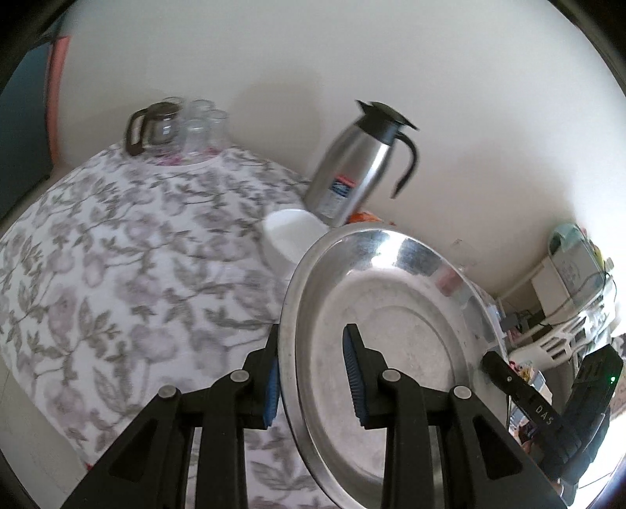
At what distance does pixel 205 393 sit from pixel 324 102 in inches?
23.63

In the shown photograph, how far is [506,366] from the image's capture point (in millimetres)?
155

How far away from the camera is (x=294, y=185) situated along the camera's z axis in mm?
550

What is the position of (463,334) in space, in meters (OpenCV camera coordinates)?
(0.152, 0.066, 0.200)

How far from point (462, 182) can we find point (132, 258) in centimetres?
73.9

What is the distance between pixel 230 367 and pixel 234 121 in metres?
0.587

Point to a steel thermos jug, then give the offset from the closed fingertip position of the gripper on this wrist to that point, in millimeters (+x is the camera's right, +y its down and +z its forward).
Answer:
[351,172], offset (74, -216, 288)

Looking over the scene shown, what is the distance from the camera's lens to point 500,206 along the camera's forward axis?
529 millimetres

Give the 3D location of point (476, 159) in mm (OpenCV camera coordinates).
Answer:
(426, -285, 469)

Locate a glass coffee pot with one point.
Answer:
(154, 127)

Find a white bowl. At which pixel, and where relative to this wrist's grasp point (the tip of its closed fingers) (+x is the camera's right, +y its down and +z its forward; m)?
(291, 230), offset (-0.035, -0.102, 0.283)

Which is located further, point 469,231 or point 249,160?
point 469,231

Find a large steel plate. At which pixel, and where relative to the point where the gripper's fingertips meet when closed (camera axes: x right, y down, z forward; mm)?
(391,312), offset (62, -1, 49)

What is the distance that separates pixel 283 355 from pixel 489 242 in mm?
790

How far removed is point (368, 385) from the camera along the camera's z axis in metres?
0.077

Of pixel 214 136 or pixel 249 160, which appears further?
pixel 249 160

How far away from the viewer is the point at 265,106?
496 millimetres

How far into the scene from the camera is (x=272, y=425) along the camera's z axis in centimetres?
24.0

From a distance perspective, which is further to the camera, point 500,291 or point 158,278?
point 500,291

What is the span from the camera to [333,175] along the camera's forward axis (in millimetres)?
431

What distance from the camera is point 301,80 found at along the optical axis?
1.442 ft

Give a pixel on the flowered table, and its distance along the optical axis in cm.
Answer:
(118, 254), 26.8 cm
